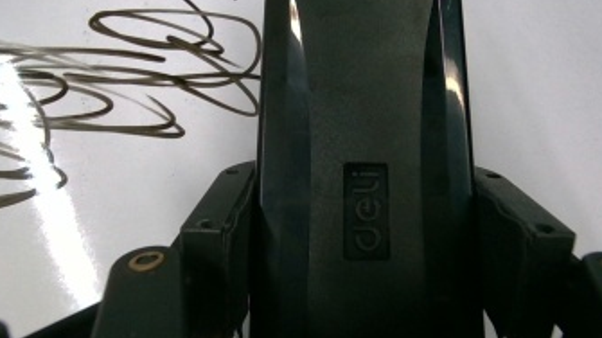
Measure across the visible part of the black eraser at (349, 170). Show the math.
Actual size: about 4.2 cm
Endpoints: (259, 170), (471, 170)
Apparent size = 471 - 259 = 212 px
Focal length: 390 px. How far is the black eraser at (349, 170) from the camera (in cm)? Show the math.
Distance = focal length * actual size / apparent size = 390 * 4.2 / 212 = 7.7 cm
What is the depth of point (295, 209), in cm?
7.6
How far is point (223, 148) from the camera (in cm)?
11.5
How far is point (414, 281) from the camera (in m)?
0.074
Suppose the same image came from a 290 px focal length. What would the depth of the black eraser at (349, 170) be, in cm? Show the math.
Distance = focal length * actual size / apparent size = 290 * 4.2 / 212 = 5.7 cm
